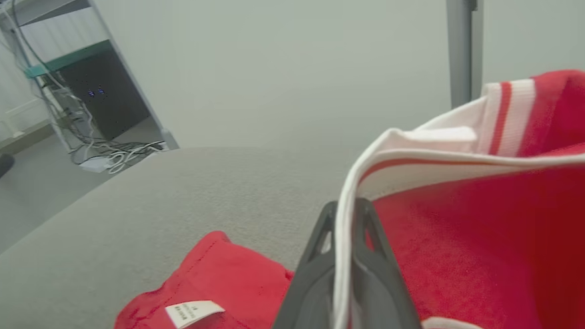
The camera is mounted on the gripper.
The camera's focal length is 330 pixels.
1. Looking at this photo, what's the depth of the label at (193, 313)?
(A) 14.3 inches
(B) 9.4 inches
(B)
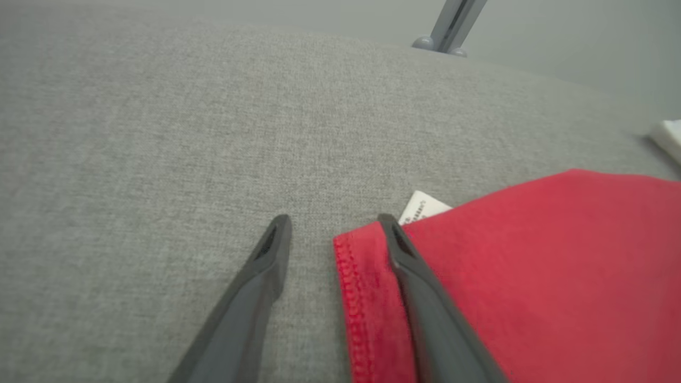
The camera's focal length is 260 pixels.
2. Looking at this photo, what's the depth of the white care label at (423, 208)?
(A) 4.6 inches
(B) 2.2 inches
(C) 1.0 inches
(A)
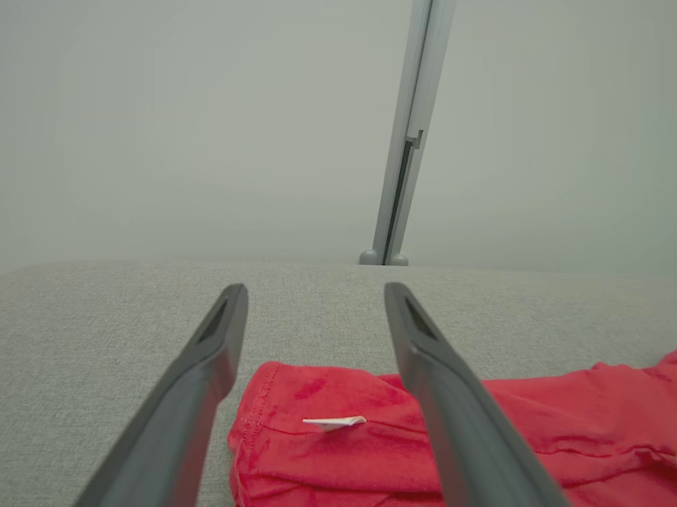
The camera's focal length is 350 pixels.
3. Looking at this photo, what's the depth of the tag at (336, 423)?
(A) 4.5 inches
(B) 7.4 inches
(B)
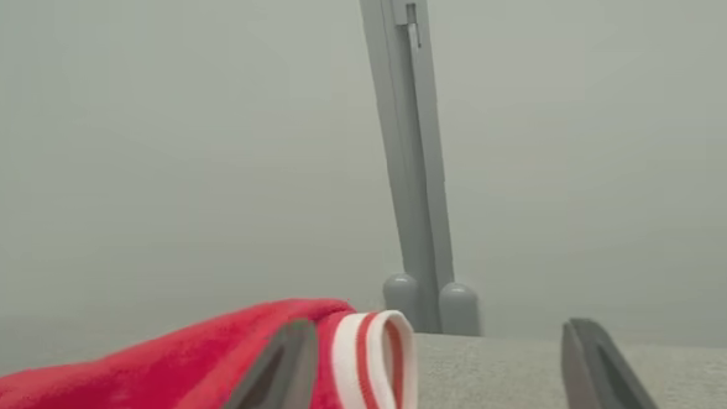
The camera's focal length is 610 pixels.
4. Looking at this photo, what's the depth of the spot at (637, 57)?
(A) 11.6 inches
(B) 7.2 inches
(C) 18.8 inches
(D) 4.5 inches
(C)
